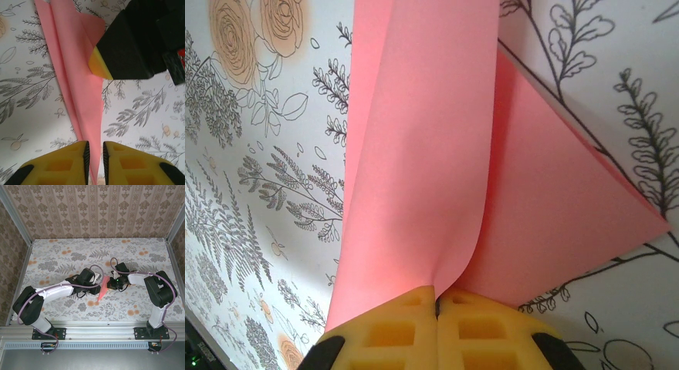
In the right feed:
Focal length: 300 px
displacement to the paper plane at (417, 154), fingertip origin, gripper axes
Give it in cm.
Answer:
left 0.5 / up 4.8 / back 0.2
